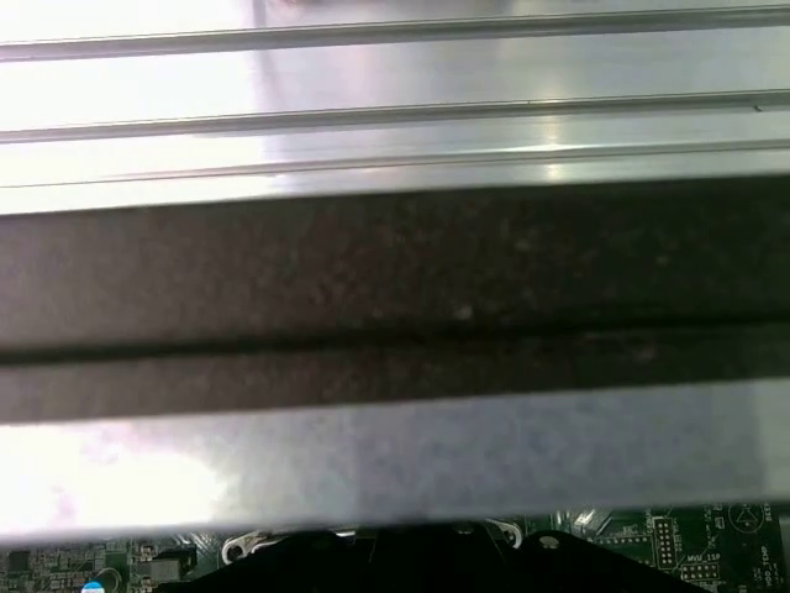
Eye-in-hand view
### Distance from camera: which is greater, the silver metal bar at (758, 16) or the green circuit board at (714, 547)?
The silver metal bar

